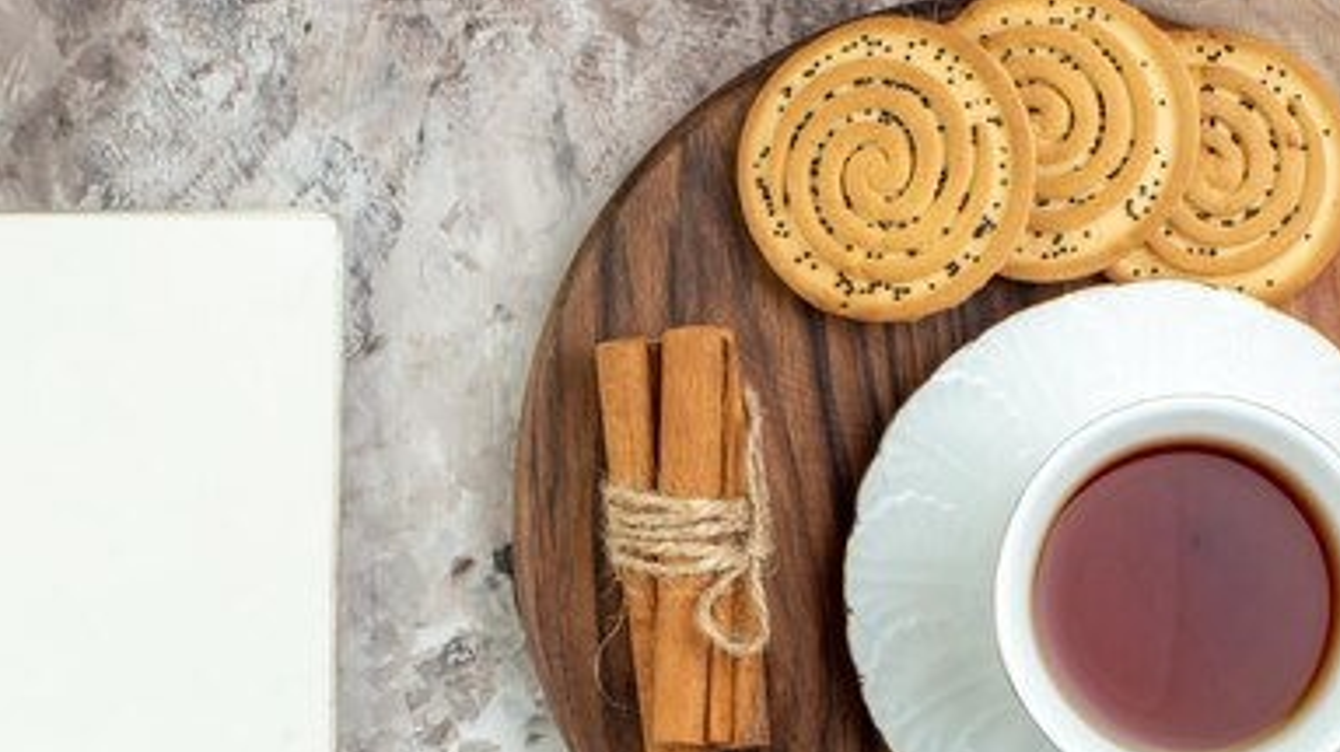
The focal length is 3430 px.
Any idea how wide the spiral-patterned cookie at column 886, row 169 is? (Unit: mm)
About 69 mm.
